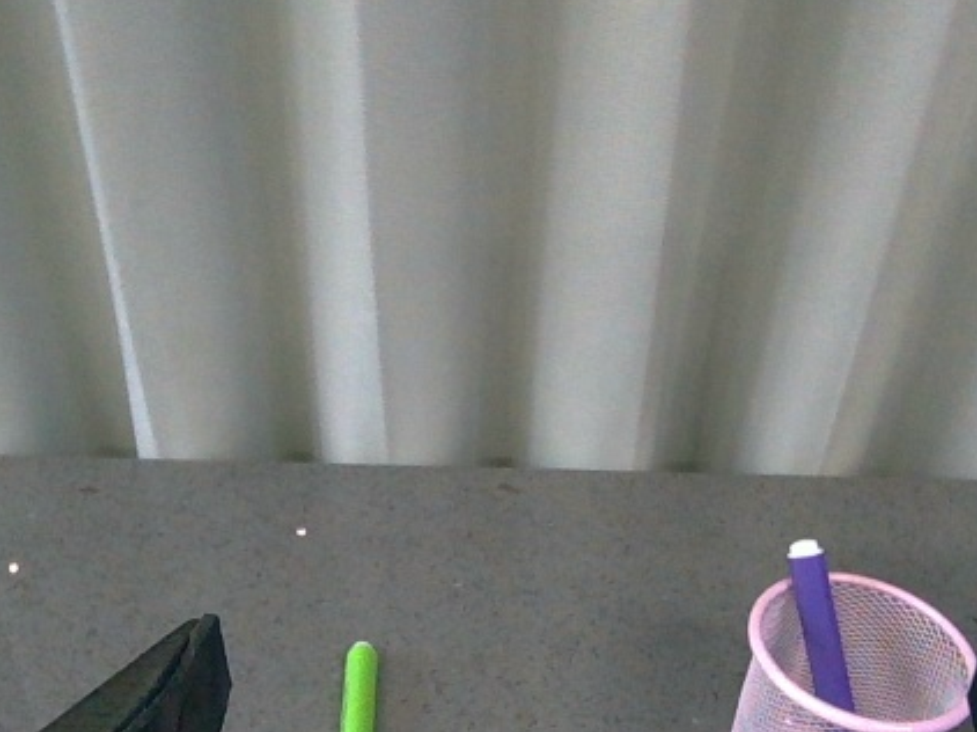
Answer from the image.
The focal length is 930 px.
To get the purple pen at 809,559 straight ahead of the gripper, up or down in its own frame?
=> down
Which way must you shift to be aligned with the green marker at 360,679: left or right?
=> left
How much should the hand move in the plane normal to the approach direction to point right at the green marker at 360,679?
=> 0.082 m left, 0.255 m down
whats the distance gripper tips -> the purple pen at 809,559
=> around 0.309 m
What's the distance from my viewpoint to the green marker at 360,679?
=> around 0.461 m
